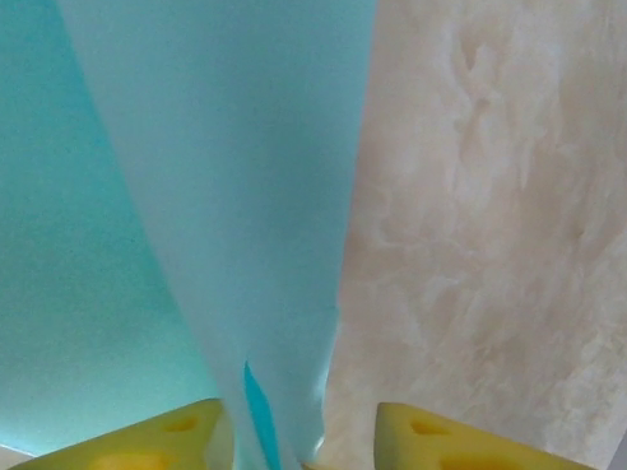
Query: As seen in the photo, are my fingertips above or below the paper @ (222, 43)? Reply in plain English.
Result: In the photo, the fingertips are below the paper @ (222, 43).
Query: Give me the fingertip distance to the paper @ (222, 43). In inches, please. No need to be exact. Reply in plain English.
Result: Distance is 3 inches.
